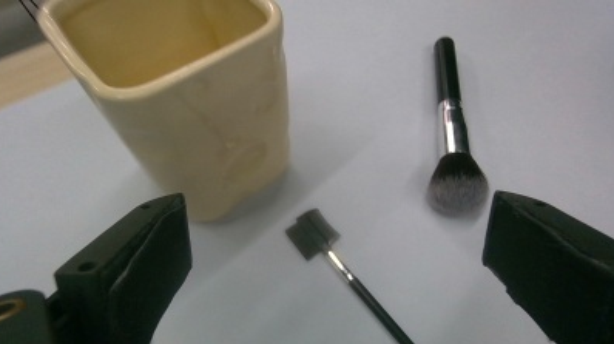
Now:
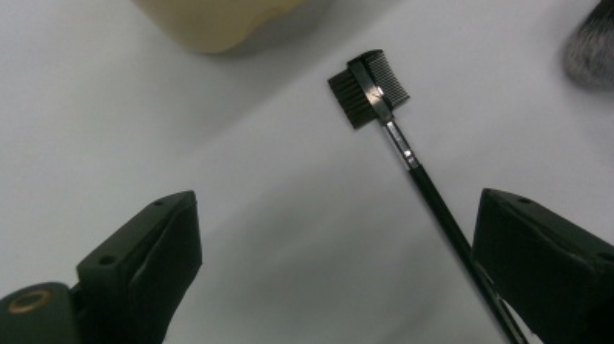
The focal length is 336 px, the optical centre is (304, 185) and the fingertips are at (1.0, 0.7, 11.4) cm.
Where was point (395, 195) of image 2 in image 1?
[341, 302]
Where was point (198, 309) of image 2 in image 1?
out of view
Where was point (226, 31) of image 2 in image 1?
[217, 206]
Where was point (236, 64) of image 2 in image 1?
[223, 228]
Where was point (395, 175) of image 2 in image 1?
[340, 288]
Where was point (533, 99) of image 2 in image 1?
[418, 226]
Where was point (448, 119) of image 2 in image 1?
[368, 246]
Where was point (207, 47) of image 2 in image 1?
[203, 216]
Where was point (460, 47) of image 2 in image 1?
[366, 201]
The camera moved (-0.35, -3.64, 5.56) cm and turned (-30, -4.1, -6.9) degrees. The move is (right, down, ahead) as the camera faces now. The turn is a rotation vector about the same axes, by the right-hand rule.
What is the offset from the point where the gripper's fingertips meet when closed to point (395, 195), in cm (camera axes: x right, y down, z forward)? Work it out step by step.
Match in image 1: (341, 302)
Lens distortion: small
Corrected for the turn = (341, 302) rotated by (30, 4.1, 6.9) degrees = (361, 126)
Disparity in y = 126 - 195 = -69 px
Pixels from centre = 126 - 185 = -59 px
Depth = (focal length * move down - pixels from centre * move ahead) / disparity = (336 * (-3.64) - (-59) * 5.56) / (-69) = (-1223.04 - (-328.04)) / (-69) = -895 / (-69) = 13.0 cm
Right of the camera = (x - centre x) * depth / focal length = (395 - 304) * 13.0 / 336 = 3.5 cm
Down from the camera = (y - centre y) * depth / focal length = (195 - 185) * 13.0 / 336 = 0.4 cm
From the fingertips = (right, down, depth) - fingertips = (3.5, 0.4, 13.0) - (1.0, 0.7, 11.4) = (2.5, -0.3, 1.6) cm
Would the fingertips close on that exact spot? no
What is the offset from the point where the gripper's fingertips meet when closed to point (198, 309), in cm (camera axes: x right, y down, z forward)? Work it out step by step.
Match in image 1: out of view, so can't triangulate
Estimated depth ≈ 13.8 cm
Right of the camera = (x - centre x) * depth / focal length = (198 - 304) * 13.8 / 336 = -4.4 cm
Down from the camera = (y - centre y) * depth / focal length = (309 - 185) * 13.8 / 336 = 5.1 cm
From the fingertips = (right, down, depth) - fingertips = (-4.4, 5.1, 13.8) - (1.0, 0.7, 11.4) = (-5.4, 4.4, 2.4) cm
Would the fingertips close on that exact spot? no
